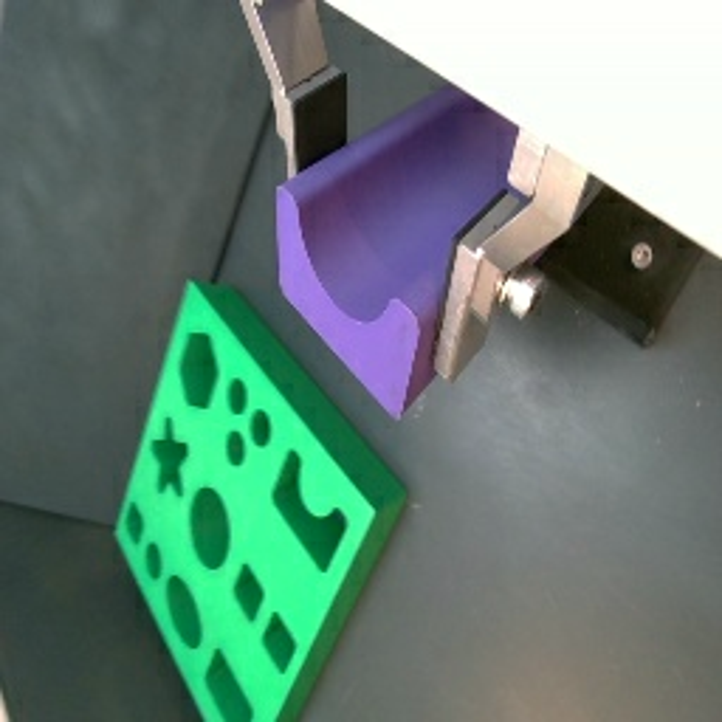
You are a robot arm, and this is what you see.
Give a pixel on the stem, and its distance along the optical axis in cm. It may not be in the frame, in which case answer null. null
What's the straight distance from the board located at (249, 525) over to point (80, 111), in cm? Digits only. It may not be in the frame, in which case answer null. 29.9
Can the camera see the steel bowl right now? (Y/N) N
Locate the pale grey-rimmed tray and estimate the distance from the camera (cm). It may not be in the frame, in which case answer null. null
